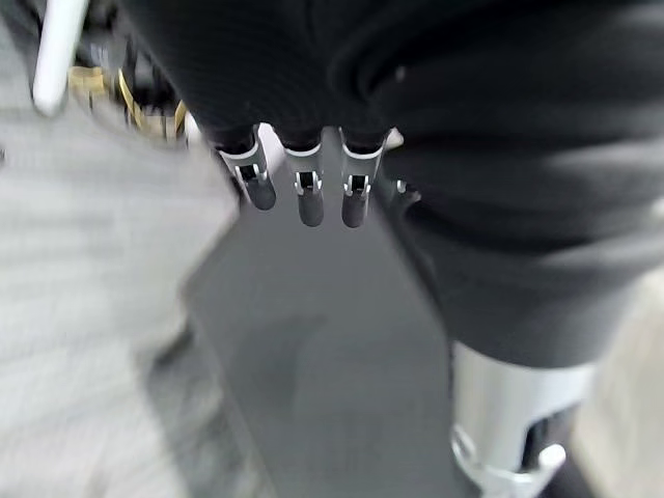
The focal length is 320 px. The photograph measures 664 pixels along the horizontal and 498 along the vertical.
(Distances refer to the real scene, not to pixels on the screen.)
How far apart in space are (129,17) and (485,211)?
0.074 m

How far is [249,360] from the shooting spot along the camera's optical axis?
16.58 inches

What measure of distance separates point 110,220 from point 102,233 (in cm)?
4.3

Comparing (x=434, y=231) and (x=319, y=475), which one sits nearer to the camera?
(x=434, y=231)

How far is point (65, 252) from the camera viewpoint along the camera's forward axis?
636 mm

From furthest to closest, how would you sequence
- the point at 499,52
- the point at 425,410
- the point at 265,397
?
the point at 265,397
the point at 425,410
the point at 499,52

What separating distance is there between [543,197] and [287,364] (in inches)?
14.56

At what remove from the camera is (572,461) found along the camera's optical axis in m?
0.239

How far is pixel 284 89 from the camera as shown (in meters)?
0.062

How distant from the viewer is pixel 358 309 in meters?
0.324

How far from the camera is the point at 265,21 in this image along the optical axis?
50 mm

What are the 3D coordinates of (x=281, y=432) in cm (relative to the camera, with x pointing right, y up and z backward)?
(-7.2, -20.1, -40.1)

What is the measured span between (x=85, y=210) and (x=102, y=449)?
19.17 inches

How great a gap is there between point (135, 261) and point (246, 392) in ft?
1.566

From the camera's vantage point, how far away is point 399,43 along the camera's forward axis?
0.046 metres

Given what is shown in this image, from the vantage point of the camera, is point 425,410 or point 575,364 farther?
point 425,410

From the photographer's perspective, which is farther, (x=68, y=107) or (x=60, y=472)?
(x=68, y=107)

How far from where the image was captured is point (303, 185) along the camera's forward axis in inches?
6.11

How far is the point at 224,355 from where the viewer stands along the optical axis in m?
0.449

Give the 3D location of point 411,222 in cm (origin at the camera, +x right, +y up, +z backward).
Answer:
(1.7, 1.1, -7.7)

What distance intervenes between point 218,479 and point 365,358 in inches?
19.57

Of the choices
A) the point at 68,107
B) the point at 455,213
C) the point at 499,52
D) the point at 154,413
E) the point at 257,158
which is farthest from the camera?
the point at 68,107

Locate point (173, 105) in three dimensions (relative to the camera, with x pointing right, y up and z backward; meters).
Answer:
(-0.492, 0.487, -0.958)
